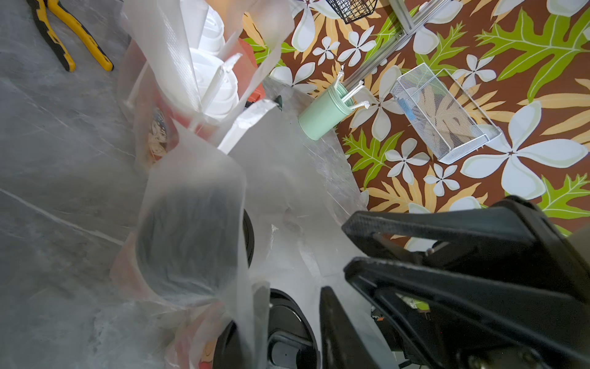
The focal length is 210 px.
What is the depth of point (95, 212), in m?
0.256
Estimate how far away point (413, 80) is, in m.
0.664
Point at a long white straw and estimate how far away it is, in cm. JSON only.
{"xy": [349, 95], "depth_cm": 67.3}
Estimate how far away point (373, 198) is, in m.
0.829
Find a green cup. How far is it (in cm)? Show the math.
Pixel: (326, 112)
Endpoints: (302, 129), (341, 99)
Size in pixels = √((341 - 302)² + (129 - 99)²) = 49 px
True size ≈ 15.2 cm
Depth = focal length × true size / size in pixels = 210 × 15.2 / 49 = 65.1 cm
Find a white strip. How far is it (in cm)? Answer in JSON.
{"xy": [50, 216], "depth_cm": 23.0}
